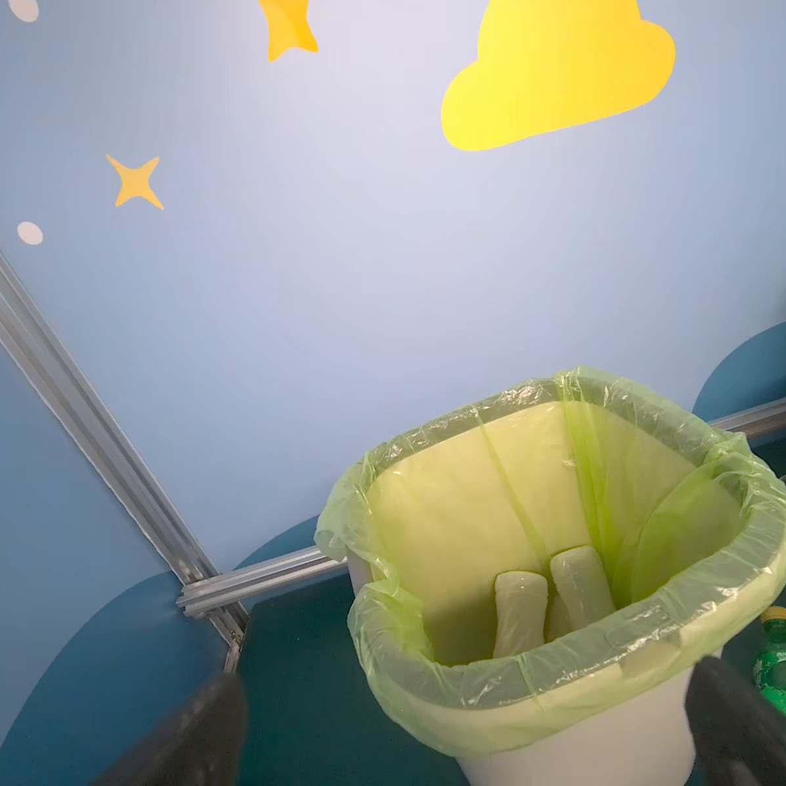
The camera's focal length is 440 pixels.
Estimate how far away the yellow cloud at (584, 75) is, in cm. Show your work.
Actual span ~ 21.8 cm
Endpoints: (458, 75), (670, 75)
Span in pixels = 670 - 458 = 212 px
Distance = focal length * actual span / span in pixels = 440 * 21.8 / 212 = 45.2 cm
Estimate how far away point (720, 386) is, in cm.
64.6
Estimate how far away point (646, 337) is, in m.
0.588
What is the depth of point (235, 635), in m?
0.658
